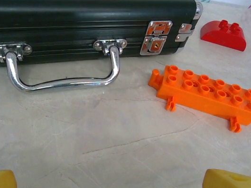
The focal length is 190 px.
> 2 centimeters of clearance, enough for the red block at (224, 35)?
no
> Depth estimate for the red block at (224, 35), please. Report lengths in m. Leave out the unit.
0.264
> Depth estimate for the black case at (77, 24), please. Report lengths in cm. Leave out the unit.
16.5
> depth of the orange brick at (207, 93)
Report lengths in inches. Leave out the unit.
7.0
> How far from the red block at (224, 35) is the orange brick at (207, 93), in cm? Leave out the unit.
14.4
